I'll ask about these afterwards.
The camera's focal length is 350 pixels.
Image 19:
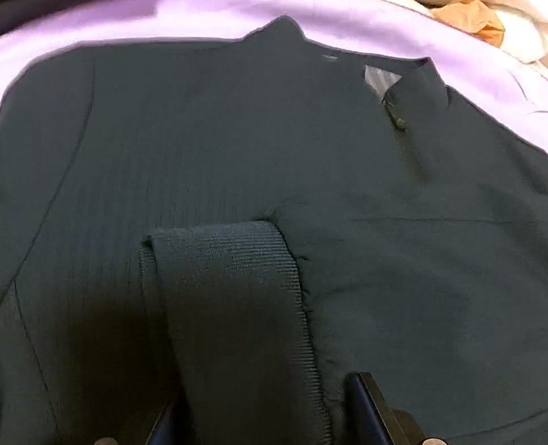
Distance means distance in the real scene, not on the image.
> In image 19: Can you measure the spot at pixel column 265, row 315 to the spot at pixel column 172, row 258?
Estimated: 1.3in.
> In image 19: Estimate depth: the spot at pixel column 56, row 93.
Depth: 5.5in.
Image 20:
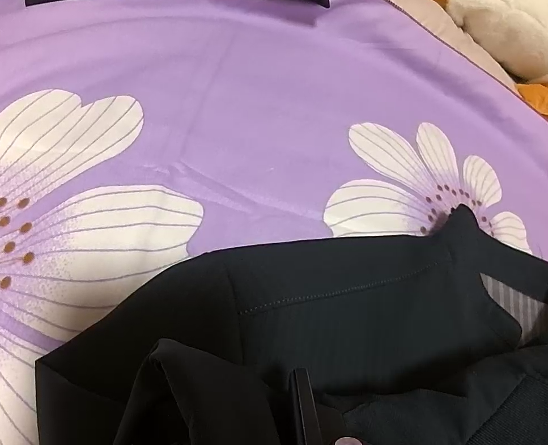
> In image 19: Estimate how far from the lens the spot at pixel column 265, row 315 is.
It's 4.1in away.
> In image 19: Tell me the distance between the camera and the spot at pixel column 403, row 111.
That's 8.9in.
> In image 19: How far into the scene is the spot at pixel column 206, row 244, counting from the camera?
That's 4.3in.
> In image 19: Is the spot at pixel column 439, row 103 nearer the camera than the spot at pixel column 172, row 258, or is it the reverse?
The spot at pixel column 172, row 258, by the look of it.
